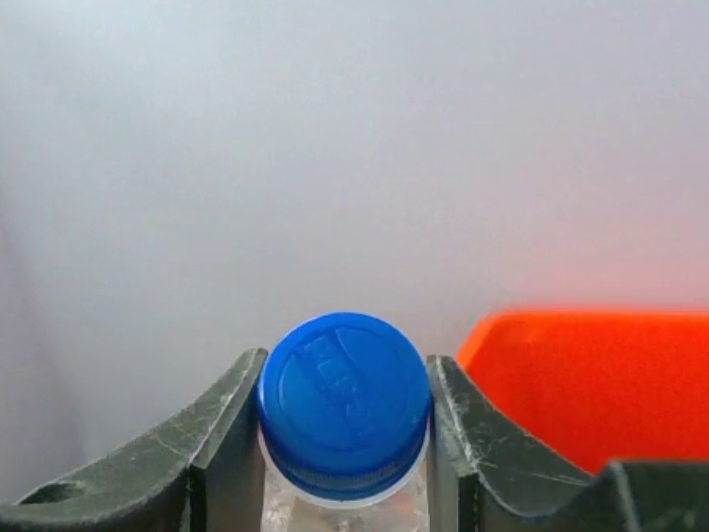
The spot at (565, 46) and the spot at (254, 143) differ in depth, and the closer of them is the spot at (565, 46).
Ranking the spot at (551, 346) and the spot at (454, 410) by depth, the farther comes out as the spot at (551, 346).
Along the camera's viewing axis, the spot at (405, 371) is 116 millimetres out.
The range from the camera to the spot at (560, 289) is 684 millimetres.
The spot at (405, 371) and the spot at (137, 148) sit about 789 millimetres from each other.
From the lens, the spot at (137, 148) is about 839 millimetres away.
